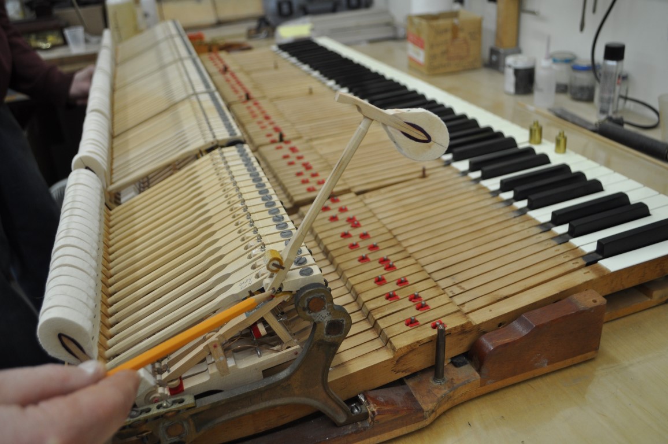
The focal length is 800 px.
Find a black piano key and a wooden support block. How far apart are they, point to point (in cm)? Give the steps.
Black piano key: at (589, 208), depth ≈ 83.8 cm
Wooden support block: at (541, 340), depth ≈ 70.6 cm
Offset in the image plane ≈ 14.6 cm
Depth offset = 83.8 - 70.6 = 13.2 cm
Distance = sqrt(offset in the image plane^2 + depth offset^2) = sqrt(14.6^2 + 13.2^2) = 19.7 cm
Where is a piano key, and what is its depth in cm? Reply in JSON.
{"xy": [608, 190], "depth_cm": 88.3}
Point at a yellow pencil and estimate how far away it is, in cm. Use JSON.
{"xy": [191, 334], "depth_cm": 62.4}
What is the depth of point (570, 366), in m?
0.73
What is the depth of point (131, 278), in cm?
76.1
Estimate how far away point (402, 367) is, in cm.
70.7
